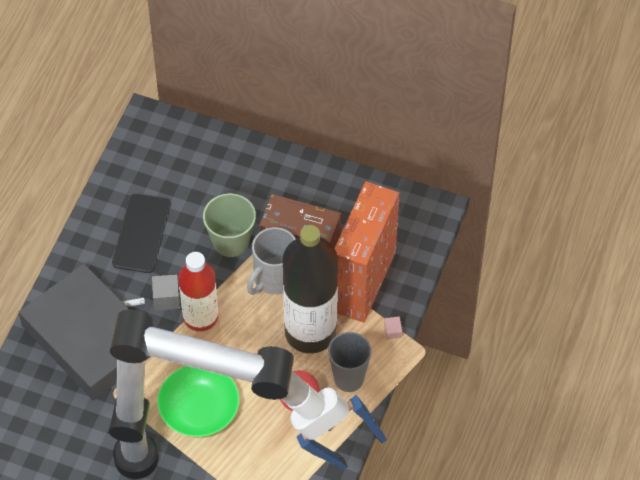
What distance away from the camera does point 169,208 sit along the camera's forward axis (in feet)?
11.790

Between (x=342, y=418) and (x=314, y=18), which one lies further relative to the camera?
(x=314, y=18)

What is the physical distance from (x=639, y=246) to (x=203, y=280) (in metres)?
1.431

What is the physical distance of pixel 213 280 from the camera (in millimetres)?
3371

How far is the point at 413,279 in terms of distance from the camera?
3526mm

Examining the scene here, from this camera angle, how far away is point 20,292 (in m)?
4.414

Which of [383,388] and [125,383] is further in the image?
[383,388]

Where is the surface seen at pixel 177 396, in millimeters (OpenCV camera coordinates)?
(-235, 258, 3400)

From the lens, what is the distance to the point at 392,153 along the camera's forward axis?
379.3cm

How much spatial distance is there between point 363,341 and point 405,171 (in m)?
0.558

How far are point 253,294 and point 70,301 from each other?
306mm

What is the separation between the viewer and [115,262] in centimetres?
353.3

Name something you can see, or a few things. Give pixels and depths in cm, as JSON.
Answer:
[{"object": "mug", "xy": [269, 261], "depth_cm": 353.9}, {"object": "block", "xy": [393, 328], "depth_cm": 345.2}]

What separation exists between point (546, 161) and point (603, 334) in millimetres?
450

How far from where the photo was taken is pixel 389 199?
11.099ft

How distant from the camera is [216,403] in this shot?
339.5 cm

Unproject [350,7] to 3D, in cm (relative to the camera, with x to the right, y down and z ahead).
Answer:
(5.1, -39.1, 347.5)
